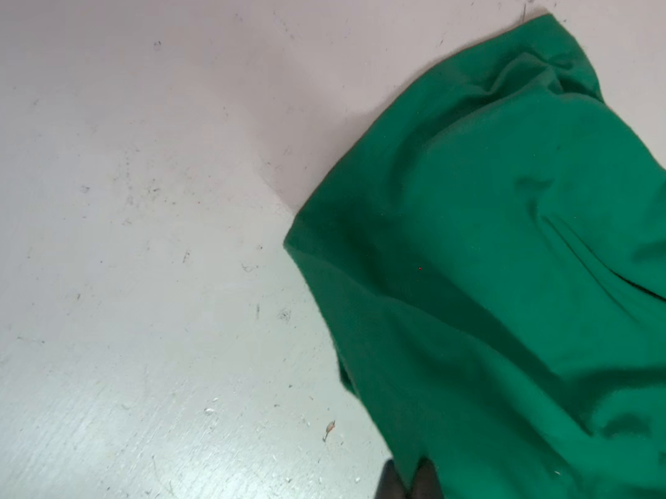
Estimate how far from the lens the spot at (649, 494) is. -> Around 26.2 cm
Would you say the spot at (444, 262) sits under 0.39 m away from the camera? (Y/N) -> Y
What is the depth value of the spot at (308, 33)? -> Around 22.1 cm
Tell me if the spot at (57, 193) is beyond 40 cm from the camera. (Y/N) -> N
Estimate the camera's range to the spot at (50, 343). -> Around 20.3 cm
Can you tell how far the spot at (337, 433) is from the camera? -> Around 22.6 cm
